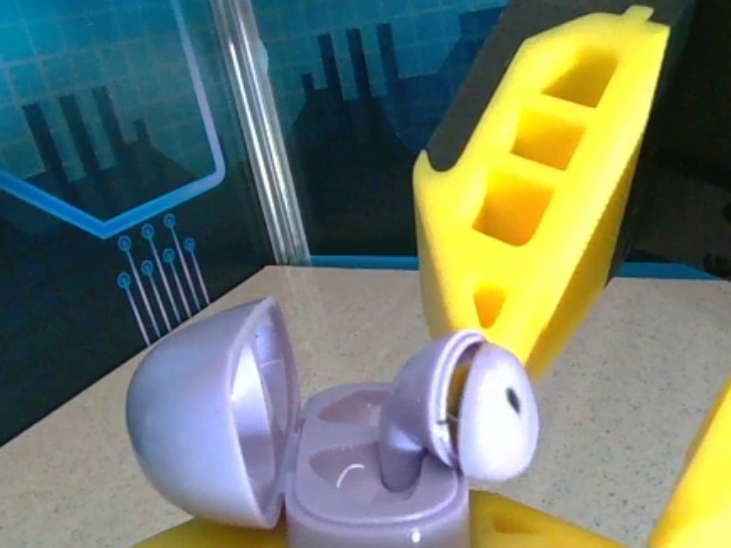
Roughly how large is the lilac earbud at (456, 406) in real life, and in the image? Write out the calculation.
True size: about 1.4 cm
Edge pixels: (450, 336), (462, 473)
Size in the image = sqrt((462 - 450)^2 + (473 - 336)^2) = 138 px
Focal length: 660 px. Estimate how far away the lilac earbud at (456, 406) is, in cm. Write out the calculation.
Depth = focal length * true size / size in the image = 660 * 1.4 / 138 = 6.7 cm
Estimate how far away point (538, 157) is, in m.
0.099
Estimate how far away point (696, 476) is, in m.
0.072
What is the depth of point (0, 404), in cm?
63.3
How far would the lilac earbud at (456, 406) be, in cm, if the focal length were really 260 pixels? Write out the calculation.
Depth = focal length * true size / size in the image = 260 * 1.4 / 138 = 2.6 cm
